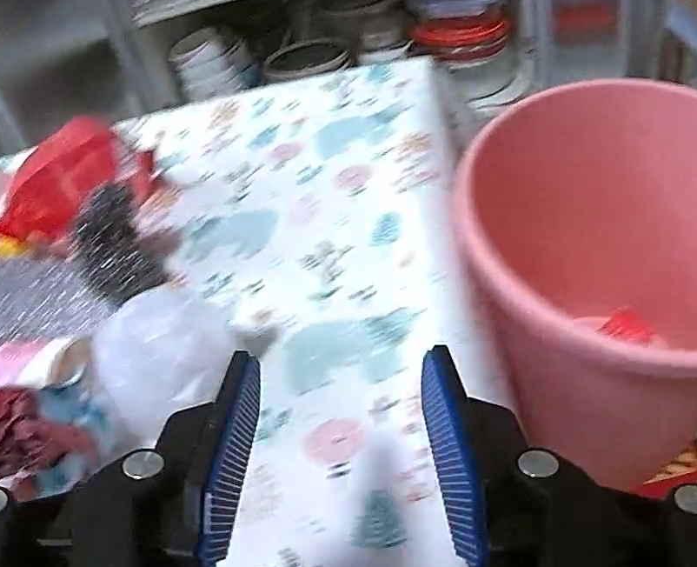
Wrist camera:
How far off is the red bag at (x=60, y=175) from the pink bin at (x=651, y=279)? around 45.9 centimeters
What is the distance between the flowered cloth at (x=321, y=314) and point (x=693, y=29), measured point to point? around 39.6 centimeters
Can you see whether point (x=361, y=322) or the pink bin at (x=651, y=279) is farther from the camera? the pink bin at (x=651, y=279)
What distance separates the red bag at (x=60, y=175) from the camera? around 31.1 centimeters
